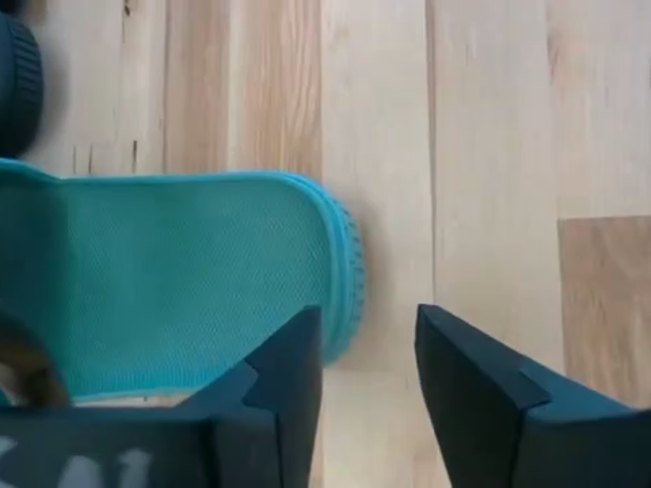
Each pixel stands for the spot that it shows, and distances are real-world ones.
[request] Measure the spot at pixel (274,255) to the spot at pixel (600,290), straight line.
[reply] 11.7 cm
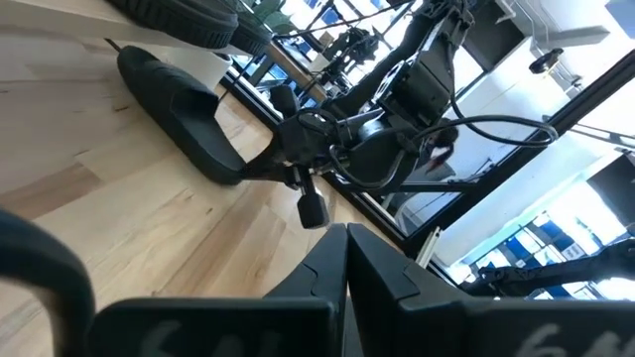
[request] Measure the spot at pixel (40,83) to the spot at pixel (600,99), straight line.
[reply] 90.5 cm
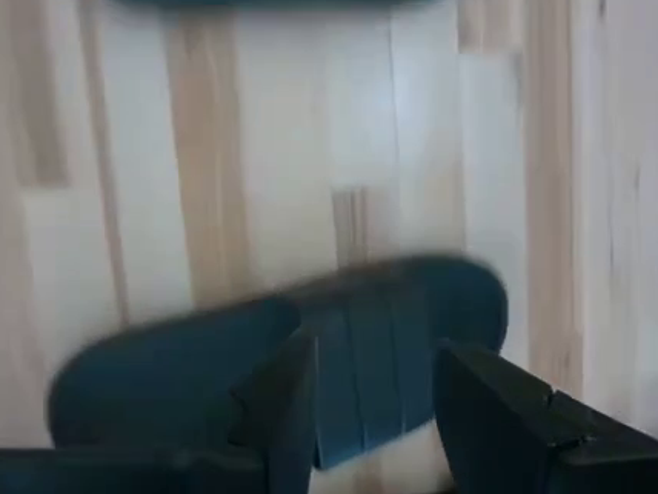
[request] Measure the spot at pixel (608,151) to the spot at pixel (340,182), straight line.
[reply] 19.0 cm
